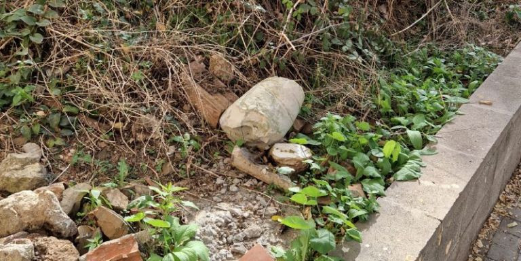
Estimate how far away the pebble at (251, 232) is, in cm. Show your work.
Opposite edges: (243, 231), (262, 231)
Physical span ≈ 9.6 cm
Span in pixels = 262 - 243 = 19 px
Focal length ≈ 490 px
Depth = focal length * physical span / span in pixels = 490 * 9.6 / 19 = 247.6 cm
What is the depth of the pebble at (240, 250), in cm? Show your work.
Opposite edges: (230, 248), (247, 250)
Physical span ≈ 8.1 cm
Span in pixels = sqrt((247 - 230)^2 + (250 - 248)^2) = 17 px
Depth = focal length * physical span / span in pixels = 490 * 8.1 / 17 = 233.5 cm
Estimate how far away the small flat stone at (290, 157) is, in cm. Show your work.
Opposite edges: (271, 147), (309, 159)
Physical span ≈ 23.4 cm
Span in pixels = sqrt((309 - 271)^2 + (159 - 147)^2) = 40 px
Depth = focal length * physical span / span in pixels = 490 * 23.4 / 40 = 286.6 cm
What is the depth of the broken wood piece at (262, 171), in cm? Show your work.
Opposite edges: (231, 152), (288, 190)
Physical span ≈ 39.2 cm
Span in pixels = sqrt((288 - 231)^2 + (190 - 152)^2) = 69 px
Depth = focal length * physical span / span in pixels = 490 * 39.2 / 69 = 278.4 cm
